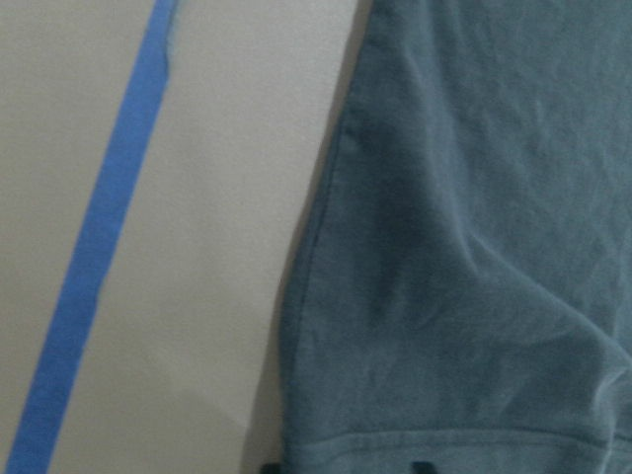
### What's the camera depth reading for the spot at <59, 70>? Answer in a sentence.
The spot at <59, 70> lies at roughly 12.2 cm from the camera.

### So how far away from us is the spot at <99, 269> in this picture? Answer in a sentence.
The distance between the camera and the spot at <99, 269> comes out to 12.6 cm.

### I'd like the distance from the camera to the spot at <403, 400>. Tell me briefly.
The depth of the spot at <403, 400> is 16.7 cm.

